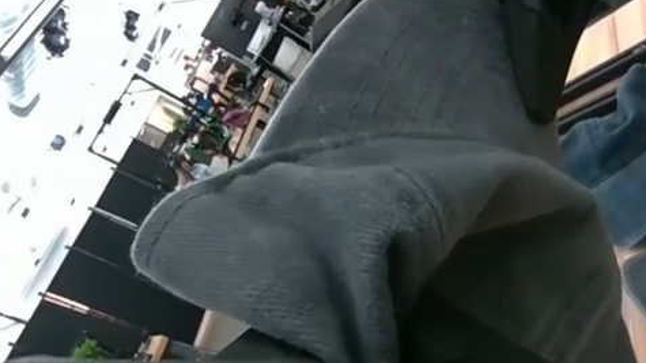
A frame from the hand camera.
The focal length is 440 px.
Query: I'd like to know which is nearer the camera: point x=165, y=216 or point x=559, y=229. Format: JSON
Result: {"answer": "point x=165, y=216"}
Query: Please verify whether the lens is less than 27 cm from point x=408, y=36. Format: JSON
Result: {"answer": true}
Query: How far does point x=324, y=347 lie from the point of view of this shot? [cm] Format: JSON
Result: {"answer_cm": 6.2}
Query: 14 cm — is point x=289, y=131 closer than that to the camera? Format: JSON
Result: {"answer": true}
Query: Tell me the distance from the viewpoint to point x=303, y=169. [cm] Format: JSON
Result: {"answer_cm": 9.1}
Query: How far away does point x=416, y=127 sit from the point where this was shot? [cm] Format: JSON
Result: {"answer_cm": 11.9}
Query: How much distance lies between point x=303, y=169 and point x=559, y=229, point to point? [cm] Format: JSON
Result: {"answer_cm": 8.2}
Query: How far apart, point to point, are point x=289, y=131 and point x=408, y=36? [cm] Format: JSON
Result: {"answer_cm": 5.3}
